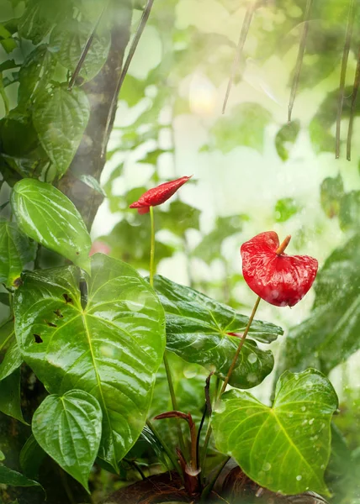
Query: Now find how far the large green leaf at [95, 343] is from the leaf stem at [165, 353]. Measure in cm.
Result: about 16.2 centimetres
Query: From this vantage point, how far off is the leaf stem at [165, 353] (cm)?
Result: about 109.4 centimetres
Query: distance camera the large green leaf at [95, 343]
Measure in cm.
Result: about 95.7 centimetres
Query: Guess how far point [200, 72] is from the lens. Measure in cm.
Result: about 108.0 centimetres
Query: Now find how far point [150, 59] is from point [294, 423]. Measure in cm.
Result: about 52.3 centimetres
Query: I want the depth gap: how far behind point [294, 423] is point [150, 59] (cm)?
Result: about 16.1 centimetres
